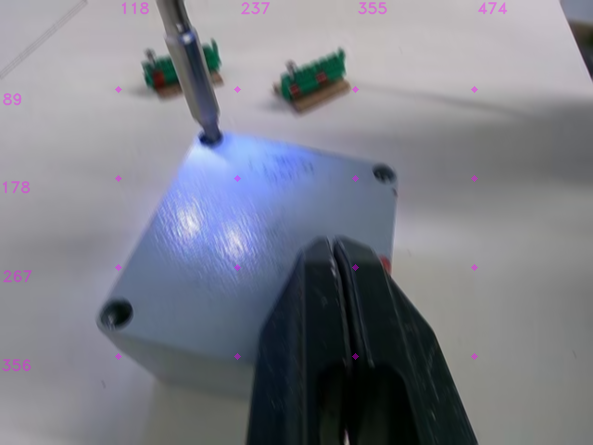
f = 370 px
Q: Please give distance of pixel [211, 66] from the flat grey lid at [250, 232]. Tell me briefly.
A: The Euclidean distance from pixel [211, 66] to the flat grey lid at [250, 232] measures 0.164 m.
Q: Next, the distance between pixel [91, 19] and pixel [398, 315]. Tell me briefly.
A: A string stretched from pixel [91, 19] to pixel [398, 315] would measure 0.322 m.
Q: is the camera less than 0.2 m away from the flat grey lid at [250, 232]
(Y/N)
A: Y
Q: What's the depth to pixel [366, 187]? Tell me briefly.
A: The depth of pixel [366, 187] is 0.119 m.
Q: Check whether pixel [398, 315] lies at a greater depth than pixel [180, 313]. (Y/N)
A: N
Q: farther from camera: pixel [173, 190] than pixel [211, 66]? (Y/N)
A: N
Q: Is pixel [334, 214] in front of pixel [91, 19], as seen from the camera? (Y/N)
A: Y
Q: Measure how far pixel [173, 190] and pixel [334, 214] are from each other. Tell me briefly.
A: The actual distance between pixel [173, 190] and pixel [334, 214] is close to 0.050 m.
